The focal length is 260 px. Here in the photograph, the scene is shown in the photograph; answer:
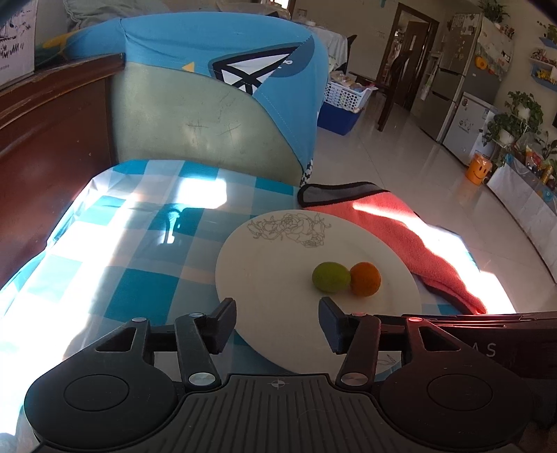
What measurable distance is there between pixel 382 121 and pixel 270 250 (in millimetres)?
2226

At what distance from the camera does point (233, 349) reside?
18.6 centimetres

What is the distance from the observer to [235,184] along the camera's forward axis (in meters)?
0.353

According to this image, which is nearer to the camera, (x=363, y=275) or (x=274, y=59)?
(x=363, y=275)

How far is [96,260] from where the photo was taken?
0.711 ft

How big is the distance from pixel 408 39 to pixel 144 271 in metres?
5.348

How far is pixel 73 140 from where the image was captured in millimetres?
232

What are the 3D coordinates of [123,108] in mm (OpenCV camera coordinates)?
(-237, -200, 305)

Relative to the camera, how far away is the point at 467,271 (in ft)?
1.055

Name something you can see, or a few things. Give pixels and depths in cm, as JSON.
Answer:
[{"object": "blue-covered cushion", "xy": [216, 70], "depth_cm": 27.7}, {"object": "blue checked tablecloth", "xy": [132, 296], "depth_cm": 19.7}, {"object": "green round fruit", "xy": [331, 277], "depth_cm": 23.5}, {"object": "white plate", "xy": [265, 265], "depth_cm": 24.9}, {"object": "orange", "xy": [365, 279], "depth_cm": 23.3}]

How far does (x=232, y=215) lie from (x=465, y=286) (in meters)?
0.296

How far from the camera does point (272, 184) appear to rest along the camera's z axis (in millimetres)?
373

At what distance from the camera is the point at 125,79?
276mm

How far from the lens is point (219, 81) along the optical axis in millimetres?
289

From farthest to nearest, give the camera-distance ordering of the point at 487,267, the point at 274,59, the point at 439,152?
the point at 439,152 → the point at 487,267 → the point at 274,59

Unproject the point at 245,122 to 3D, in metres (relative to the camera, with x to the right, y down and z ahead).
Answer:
(-0.047, -0.163, 0.330)

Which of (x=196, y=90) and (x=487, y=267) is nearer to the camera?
(x=196, y=90)

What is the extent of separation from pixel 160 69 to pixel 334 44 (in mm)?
2224
